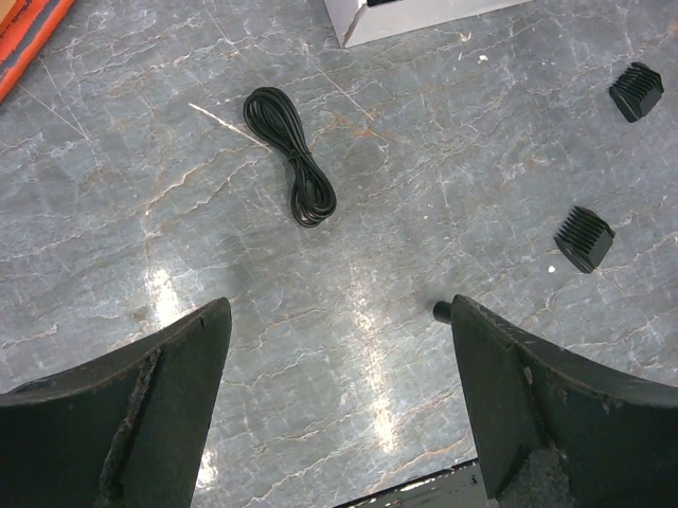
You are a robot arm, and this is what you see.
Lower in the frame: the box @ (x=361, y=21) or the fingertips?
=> the fingertips
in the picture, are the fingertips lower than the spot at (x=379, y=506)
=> no
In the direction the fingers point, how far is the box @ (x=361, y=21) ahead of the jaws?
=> 24.1 cm
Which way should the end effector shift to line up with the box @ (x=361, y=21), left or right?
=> right
